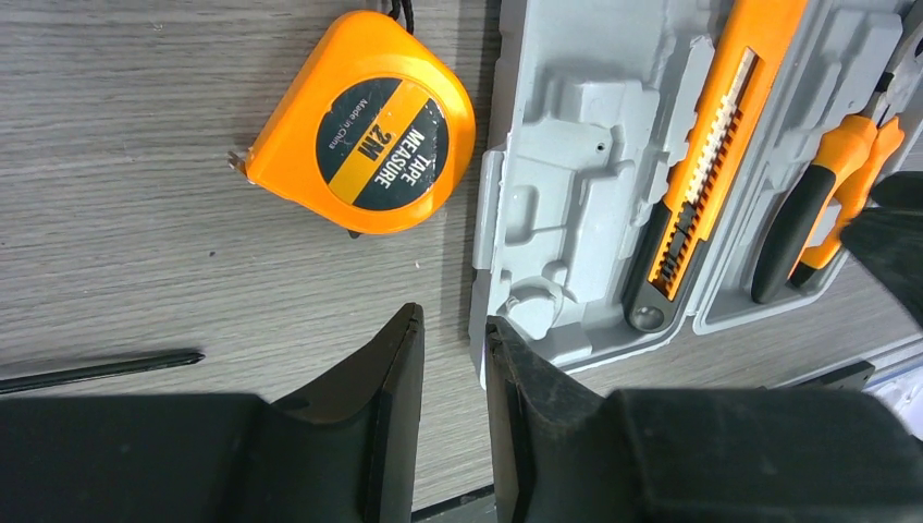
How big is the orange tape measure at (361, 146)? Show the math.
True size ≈ 5.7 cm
Endpoints: (313, 209), (433, 55)
Size in the image = √((433 - 313)² + (209 - 55)²) = 195 px
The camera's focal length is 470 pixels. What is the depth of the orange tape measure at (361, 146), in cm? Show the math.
Depth = focal length × true size / size in the image = 470 × 5.7 / 195 = 13.7 cm
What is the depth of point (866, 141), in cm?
23.0
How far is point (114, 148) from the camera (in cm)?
13.1
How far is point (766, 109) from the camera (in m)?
0.19
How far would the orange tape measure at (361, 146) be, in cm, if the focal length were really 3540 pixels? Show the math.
Depth = focal length × true size / size in the image = 3540 × 5.7 / 195 = 103.5 cm
